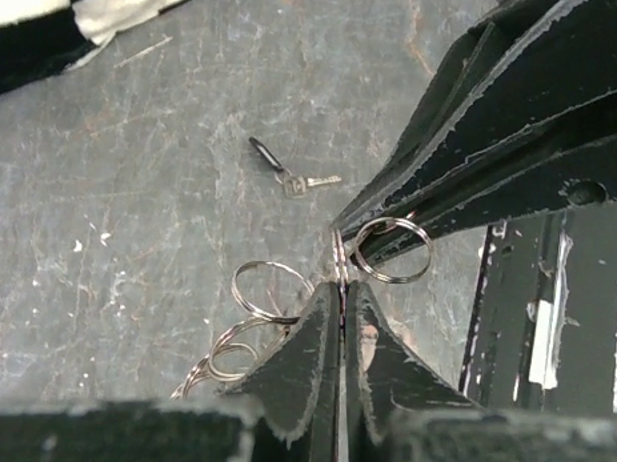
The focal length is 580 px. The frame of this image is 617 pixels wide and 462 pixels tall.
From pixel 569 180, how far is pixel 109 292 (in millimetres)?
448

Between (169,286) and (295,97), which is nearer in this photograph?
(169,286)

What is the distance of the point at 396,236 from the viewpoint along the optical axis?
6.44 inches

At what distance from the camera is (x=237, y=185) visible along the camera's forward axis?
21.41 inches

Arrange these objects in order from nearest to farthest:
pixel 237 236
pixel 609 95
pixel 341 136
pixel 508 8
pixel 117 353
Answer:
pixel 609 95 < pixel 508 8 < pixel 117 353 < pixel 237 236 < pixel 341 136

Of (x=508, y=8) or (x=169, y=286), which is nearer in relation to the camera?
(x=508, y=8)

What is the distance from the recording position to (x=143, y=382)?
469mm

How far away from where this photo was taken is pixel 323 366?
92 millimetres

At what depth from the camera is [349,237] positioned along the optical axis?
17.3 centimetres

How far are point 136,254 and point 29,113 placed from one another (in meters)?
0.207

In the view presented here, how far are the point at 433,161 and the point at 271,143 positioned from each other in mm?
428

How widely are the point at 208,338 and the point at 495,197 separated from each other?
0.376m

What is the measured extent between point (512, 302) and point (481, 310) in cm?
2.7

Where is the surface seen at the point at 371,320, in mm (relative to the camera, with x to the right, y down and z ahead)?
(13, 18, 115)

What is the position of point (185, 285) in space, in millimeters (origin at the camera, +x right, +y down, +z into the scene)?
(-104, 47, 503)

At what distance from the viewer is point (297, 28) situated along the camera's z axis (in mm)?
627

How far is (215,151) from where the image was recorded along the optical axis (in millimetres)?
563

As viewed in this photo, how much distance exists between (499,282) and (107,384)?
33.0 cm

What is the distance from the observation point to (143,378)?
471 mm

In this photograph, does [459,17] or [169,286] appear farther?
[459,17]

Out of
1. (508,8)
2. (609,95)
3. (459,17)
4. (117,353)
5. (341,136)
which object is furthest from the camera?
(459,17)

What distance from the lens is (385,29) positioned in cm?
61.7

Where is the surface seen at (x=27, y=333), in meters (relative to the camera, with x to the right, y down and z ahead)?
(-0.233, 0.085, 0.496)
